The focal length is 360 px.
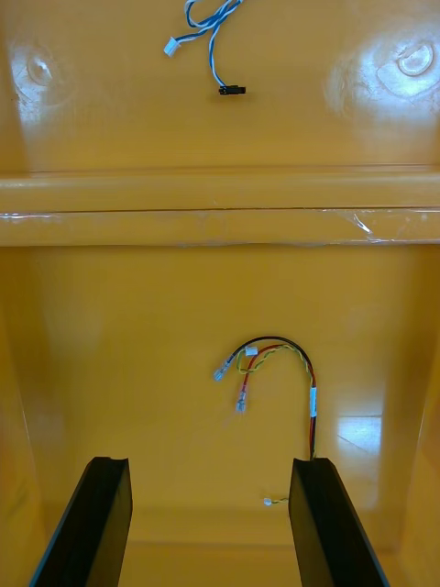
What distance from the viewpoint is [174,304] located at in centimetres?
24.6

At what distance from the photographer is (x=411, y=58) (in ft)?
0.649

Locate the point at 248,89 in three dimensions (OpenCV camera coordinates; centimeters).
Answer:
(2.1, -11.6, 20.5)

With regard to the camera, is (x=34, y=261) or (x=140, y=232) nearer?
(x=140, y=232)

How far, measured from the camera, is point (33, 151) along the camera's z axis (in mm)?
219

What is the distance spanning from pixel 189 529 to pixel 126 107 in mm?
328

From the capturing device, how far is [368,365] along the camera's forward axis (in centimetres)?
25.6

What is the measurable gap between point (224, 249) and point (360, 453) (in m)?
0.192

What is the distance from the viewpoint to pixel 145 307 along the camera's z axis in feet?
0.811

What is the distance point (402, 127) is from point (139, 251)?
0.574 feet

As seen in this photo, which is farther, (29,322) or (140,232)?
(29,322)

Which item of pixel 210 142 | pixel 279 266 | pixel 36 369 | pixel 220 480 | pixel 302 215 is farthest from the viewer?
pixel 220 480

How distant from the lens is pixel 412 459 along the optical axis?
0.280 meters

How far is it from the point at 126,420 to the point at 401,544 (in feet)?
0.822

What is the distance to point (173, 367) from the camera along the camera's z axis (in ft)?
0.855

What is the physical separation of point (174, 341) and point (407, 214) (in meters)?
0.163

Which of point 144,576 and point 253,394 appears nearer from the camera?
point 253,394

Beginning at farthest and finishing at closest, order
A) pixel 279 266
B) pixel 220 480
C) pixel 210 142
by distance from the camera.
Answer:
pixel 220 480
pixel 279 266
pixel 210 142

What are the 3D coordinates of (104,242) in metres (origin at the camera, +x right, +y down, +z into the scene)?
(-0.050, -0.024, 0.168)

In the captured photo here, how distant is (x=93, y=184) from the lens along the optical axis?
6.36 inches

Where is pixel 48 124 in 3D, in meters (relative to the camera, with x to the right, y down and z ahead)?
(-0.098, -0.101, 0.214)

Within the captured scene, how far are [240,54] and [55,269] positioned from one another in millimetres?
173

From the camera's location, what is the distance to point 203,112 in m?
0.209
